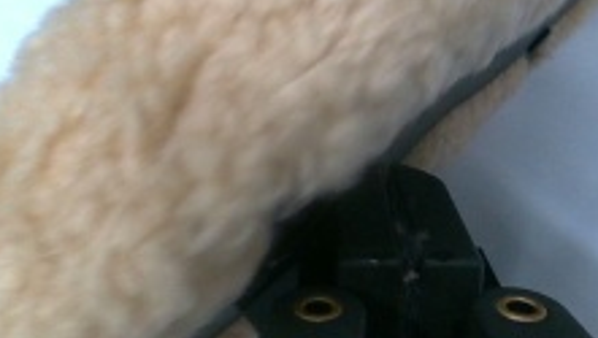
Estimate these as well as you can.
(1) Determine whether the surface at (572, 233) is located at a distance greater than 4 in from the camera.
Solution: yes
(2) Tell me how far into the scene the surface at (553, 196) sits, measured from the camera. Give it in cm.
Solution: Around 16.4 cm.
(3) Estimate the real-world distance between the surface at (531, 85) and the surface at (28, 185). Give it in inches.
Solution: 5.9 in
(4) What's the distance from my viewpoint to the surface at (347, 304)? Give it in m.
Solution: I'd estimate 0.073 m.
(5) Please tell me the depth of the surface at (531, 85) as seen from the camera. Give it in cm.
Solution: I'd estimate 18.1 cm.
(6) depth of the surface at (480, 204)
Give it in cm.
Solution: Approximately 16.8 cm.
